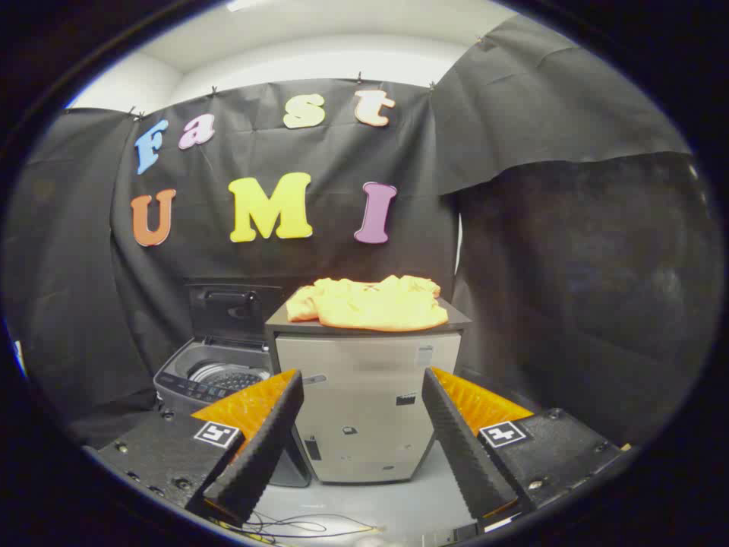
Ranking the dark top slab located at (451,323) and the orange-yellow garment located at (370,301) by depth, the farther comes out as the orange-yellow garment.
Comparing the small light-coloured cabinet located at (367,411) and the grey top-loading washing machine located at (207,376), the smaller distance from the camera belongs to the small light-coloured cabinet.
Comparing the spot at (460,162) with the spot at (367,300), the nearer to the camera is the spot at (367,300).
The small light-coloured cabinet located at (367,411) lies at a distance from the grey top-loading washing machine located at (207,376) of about 53.0 centimetres.
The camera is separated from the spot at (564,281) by 49.9 centimetres.
